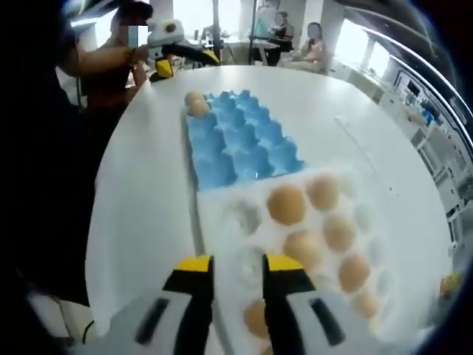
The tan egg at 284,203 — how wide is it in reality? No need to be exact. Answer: 4 cm
